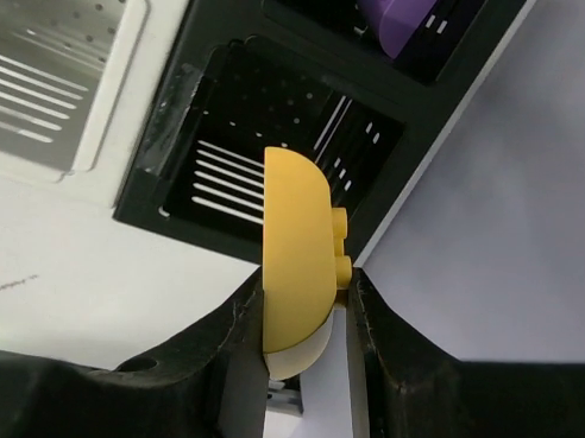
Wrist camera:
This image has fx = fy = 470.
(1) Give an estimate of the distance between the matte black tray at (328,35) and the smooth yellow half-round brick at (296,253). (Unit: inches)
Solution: 3 inches
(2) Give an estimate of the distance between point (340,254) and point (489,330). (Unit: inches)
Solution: 8 inches
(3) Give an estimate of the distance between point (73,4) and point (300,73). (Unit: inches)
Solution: 6 inches
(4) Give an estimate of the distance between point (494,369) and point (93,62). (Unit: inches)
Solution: 11 inches
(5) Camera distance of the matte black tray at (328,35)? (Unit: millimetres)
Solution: 162 millimetres
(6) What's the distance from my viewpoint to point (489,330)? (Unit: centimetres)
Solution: 28 centimetres
